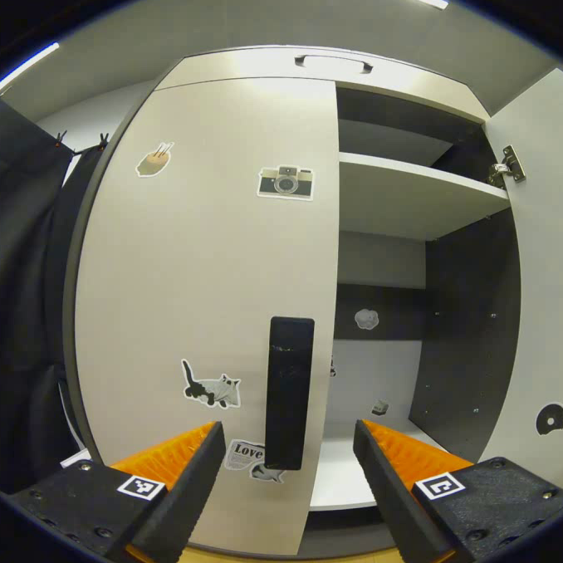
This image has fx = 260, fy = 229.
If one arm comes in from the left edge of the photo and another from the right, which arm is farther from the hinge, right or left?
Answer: left
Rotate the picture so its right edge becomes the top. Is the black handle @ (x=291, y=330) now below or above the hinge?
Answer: below
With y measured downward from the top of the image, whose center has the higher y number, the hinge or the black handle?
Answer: the black handle
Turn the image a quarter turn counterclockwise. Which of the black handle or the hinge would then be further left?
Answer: the hinge
